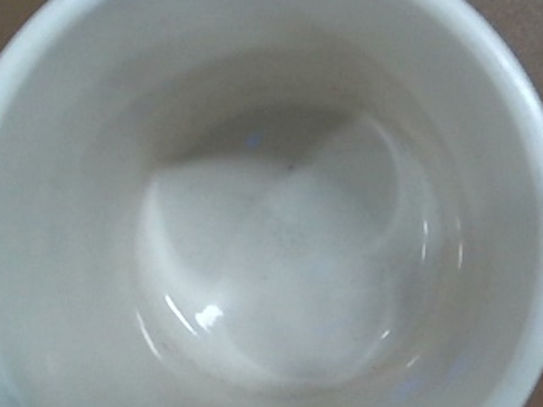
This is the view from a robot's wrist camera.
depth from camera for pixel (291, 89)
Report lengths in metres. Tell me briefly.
The depth of pixel (291, 89) is 0.160 metres.

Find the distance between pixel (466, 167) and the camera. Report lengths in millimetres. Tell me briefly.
The range from the camera to pixel (466, 167) is 129 millimetres.

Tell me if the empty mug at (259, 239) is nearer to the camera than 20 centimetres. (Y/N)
Y

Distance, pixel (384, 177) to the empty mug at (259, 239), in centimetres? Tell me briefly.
The straight-line distance between pixel (384, 177) and the empty mug at (259, 239) is 3.6 centimetres.

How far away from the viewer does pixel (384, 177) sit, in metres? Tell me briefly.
In this image, the depth of pixel (384, 177) is roughly 0.166 metres.

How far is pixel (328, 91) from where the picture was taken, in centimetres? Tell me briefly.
The range from the camera to pixel (328, 91) is 15.8 centimetres.

